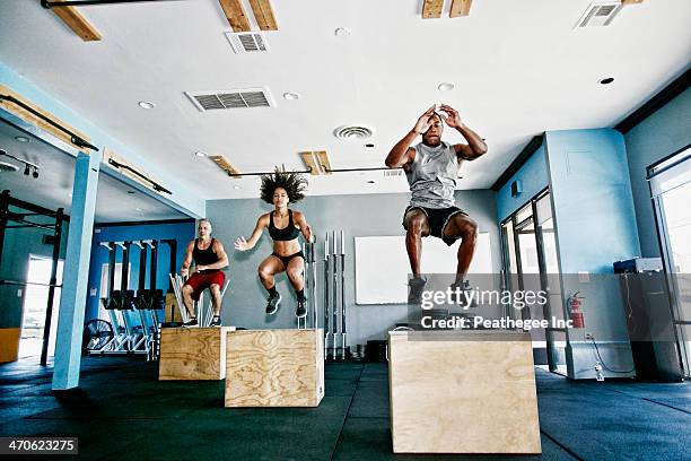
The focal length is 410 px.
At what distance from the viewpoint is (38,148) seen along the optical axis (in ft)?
19.9

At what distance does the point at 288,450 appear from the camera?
2.34m

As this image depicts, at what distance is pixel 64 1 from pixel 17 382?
189 inches

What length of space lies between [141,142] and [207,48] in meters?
2.75

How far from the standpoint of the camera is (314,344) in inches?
140

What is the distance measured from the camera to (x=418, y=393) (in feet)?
7.48

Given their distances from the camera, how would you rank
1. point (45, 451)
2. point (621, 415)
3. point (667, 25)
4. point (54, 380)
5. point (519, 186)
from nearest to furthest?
point (45, 451) < point (621, 415) < point (667, 25) < point (54, 380) < point (519, 186)

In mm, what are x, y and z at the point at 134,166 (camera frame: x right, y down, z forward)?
(-3300, -1000, 6383)

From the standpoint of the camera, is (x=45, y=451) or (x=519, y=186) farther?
(x=519, y=186)

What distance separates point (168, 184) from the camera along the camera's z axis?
7566 mm

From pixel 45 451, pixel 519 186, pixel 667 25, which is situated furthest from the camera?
pixel 519 186

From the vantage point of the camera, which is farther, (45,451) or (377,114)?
(377,114)

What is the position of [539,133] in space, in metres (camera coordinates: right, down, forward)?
(2.85, -1.42, 6.00)

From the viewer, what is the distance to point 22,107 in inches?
166

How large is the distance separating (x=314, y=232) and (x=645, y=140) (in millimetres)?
5875

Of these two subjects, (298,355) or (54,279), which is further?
(54,279)

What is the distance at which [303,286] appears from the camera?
375cm

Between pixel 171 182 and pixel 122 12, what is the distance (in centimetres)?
449

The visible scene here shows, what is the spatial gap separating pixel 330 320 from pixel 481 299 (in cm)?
312

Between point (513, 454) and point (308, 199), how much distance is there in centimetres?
718

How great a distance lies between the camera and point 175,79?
452 cm

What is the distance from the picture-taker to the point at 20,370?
6812 millimetres

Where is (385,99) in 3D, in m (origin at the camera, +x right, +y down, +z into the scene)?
(0.50, -1.62, 5.05)
